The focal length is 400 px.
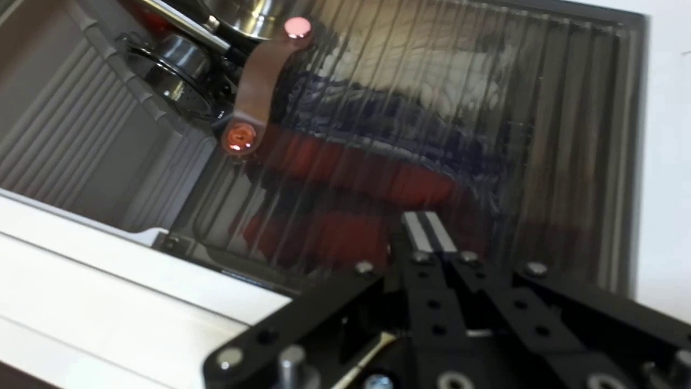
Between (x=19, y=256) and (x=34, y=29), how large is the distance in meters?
0.23

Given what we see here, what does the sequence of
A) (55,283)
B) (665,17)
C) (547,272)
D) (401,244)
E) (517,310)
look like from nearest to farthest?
(517,310) < (547,272) < (401,244) < (55,283) < (665,17)

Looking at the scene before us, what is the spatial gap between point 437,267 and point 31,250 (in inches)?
7.45

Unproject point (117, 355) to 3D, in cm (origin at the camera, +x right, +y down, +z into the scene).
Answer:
(-9.6, 6.8, 16.8)

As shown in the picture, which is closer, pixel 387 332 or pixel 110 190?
pixel 387 332

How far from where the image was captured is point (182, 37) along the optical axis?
1.258 feet

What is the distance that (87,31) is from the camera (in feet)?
1.20

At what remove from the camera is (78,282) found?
0.18m

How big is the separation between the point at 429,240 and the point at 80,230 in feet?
0.54

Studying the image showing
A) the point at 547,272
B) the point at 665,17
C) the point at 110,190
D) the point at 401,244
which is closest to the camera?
the point at 547,272

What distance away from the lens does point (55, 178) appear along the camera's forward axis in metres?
0.38

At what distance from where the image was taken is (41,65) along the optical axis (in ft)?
1.10

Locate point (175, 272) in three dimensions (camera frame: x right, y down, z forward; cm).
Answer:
(-7.8, 3.6, 18.1)

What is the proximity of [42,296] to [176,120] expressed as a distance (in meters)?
0.34

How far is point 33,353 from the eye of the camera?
6.70 inches

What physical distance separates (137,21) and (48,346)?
0.33m

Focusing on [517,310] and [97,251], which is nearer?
[517,310]

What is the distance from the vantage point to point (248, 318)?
0.17m

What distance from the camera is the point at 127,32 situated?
1.282ft

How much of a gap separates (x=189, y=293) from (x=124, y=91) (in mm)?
338

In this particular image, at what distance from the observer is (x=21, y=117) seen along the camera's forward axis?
1.099 feet

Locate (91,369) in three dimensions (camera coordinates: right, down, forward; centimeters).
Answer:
(-10.7, 7.4, 16.7)

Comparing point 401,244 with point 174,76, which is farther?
point 174,76
